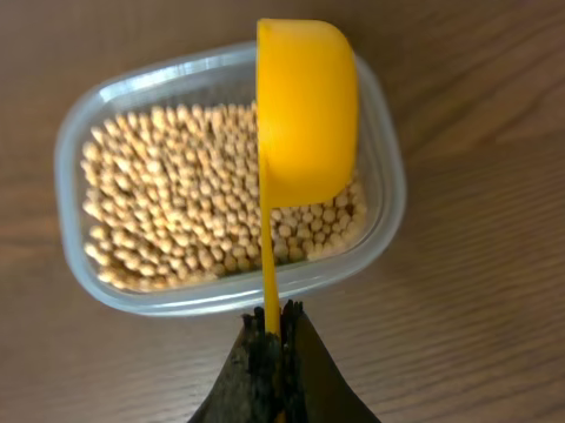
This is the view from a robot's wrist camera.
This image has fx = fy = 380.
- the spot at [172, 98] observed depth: 7.7 in.
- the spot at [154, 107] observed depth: 7.8 in.
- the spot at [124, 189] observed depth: 7.6 in.
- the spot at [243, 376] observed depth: 2.8 in.
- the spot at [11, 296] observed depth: 9.6 in.
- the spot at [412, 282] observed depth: 9.3 in.
